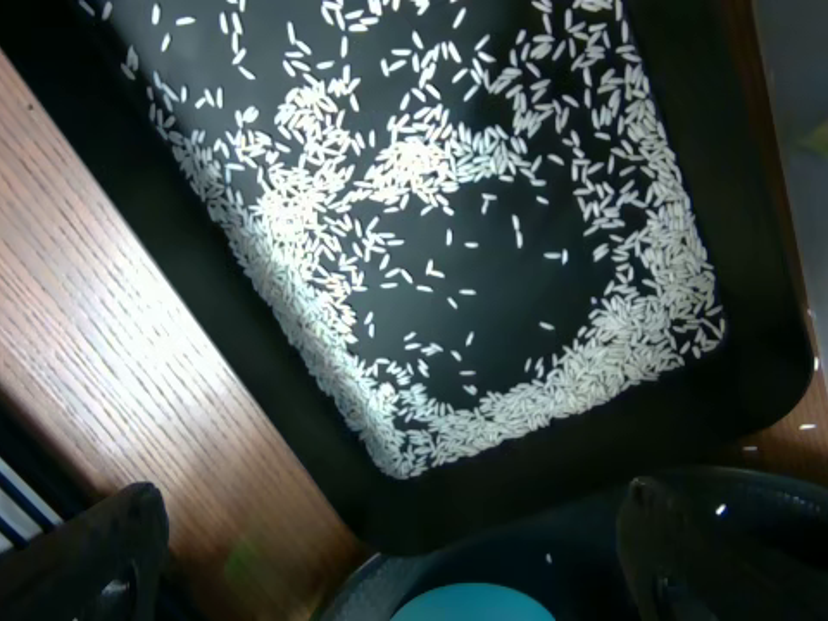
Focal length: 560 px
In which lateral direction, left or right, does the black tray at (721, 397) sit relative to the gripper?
right

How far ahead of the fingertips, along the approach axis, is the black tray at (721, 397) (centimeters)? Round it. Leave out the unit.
12

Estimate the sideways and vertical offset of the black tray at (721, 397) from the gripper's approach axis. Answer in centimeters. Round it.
right by 13, down by 6

